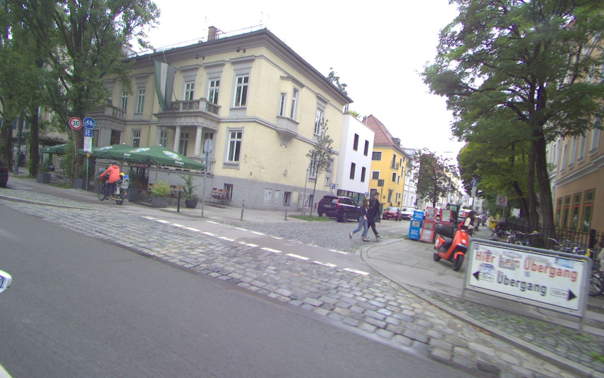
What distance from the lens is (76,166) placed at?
19.1 meters

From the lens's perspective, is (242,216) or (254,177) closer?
(242,216)

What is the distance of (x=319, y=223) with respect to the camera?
55.2 feet

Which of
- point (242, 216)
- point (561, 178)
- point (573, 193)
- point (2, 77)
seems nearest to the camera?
point (242, 216)

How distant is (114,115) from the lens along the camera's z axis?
27.6 m

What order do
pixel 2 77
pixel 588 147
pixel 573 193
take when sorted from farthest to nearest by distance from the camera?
pixel 573 193, pixel 588 147, pixel 2 77

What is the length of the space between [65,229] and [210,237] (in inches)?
129

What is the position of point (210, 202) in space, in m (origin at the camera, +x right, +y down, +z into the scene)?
(-6.23, 0.32, 20.80)

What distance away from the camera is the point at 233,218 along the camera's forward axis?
1349cm

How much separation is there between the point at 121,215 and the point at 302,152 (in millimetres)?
17001

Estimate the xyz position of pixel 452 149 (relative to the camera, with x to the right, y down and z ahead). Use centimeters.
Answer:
(2122, -650, 4408)

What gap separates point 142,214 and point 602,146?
23.1 metres

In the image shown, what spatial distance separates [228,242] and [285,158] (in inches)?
637

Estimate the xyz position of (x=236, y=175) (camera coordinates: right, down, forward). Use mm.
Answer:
(-4510, -1398, 20881)

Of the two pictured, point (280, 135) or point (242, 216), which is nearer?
point (242, 216)

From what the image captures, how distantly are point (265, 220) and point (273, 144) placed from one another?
8800mm

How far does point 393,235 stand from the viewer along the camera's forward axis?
15616 mm

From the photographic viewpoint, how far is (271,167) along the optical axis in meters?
22.1

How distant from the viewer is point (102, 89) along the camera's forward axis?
1925 centimetres

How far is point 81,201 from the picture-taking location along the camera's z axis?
12.6 meters

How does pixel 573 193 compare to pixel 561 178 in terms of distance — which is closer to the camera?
pixel 573 193

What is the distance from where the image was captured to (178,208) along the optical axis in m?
15.0

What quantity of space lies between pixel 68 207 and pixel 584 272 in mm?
13145
